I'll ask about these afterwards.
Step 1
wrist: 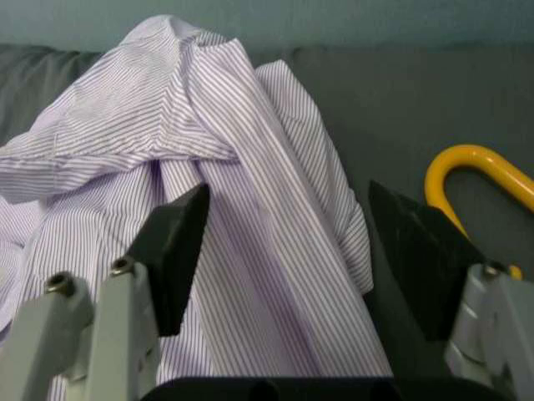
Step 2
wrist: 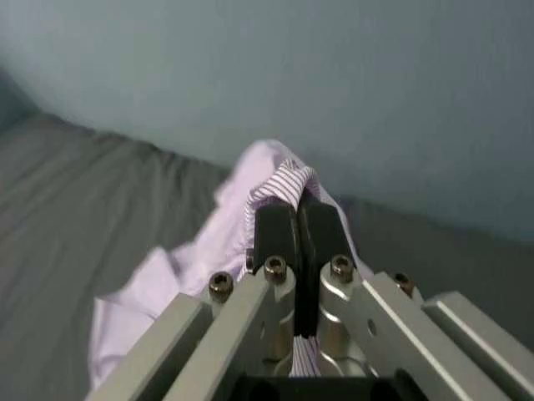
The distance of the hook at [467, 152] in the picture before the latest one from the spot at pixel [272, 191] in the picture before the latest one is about 14.1 cm.
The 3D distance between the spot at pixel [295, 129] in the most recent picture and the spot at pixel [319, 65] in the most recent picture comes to 9.8 cm.
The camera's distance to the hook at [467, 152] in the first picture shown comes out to 17.7 cm.
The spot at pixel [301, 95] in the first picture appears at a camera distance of 16.3 cm.
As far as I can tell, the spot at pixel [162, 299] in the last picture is 36.6 cm from the camera.
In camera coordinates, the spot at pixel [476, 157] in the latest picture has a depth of 32.7 cm.
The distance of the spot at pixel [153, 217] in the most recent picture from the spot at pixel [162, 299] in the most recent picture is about 18.6 cm.
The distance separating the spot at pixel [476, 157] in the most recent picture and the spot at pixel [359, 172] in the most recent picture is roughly 14.8 cm.
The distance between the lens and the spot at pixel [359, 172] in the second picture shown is 42.7 cm.
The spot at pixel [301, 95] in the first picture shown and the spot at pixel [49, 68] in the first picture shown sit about 50.8 cm from each other.
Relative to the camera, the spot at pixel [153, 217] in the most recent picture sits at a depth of 51.9 cm.
